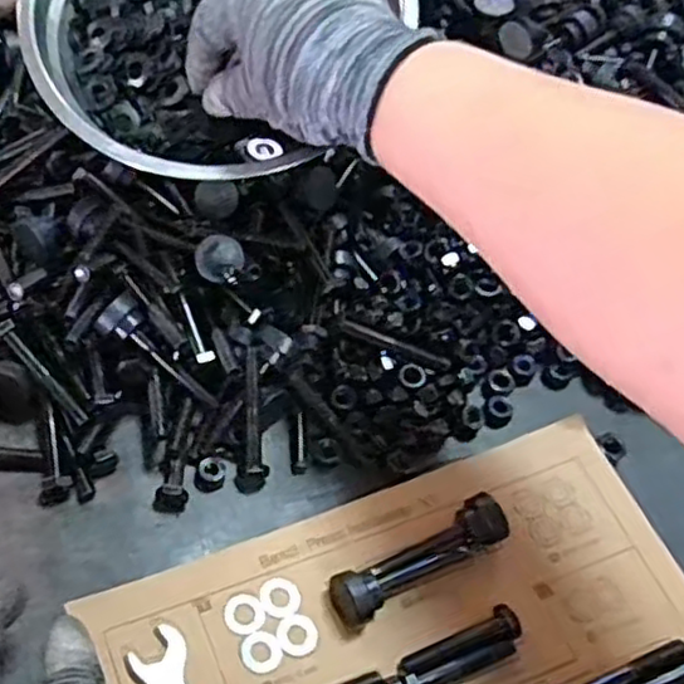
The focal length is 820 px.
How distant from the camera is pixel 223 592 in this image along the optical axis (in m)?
0.401

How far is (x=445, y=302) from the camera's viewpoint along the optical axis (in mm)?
497

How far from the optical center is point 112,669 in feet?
1.208

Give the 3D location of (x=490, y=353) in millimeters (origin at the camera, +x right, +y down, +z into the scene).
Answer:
(85, 9, 506)

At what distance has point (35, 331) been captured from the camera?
0.442 meters

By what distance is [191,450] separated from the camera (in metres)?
0.436

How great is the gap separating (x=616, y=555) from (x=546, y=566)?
0.127 feet

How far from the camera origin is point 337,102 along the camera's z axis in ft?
1.207

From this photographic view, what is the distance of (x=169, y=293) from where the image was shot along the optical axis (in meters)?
0.445

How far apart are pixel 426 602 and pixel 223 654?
0.109 metres

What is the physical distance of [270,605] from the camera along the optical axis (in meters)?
0.400

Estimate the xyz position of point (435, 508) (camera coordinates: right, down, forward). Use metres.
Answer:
(0.048, 0.091, 0.448)

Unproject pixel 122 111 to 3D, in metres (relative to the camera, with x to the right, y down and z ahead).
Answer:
(-0.127, -0.130, 0.467)

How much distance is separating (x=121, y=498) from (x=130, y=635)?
0.236ft

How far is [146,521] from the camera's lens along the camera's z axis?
16.36 inches
